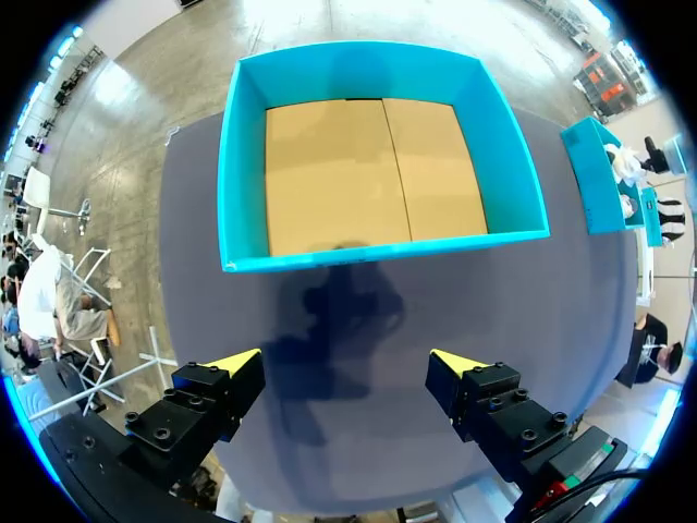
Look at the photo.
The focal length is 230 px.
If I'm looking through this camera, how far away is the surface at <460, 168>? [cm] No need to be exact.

34 centimetres.

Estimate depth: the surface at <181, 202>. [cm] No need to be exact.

33 centimetres.

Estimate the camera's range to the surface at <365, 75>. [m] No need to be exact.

0.27 metres.

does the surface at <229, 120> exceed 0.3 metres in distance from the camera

No.

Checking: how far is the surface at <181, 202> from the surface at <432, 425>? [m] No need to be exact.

0.63 metres.

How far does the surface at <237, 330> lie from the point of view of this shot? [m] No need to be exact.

0.33 metres.

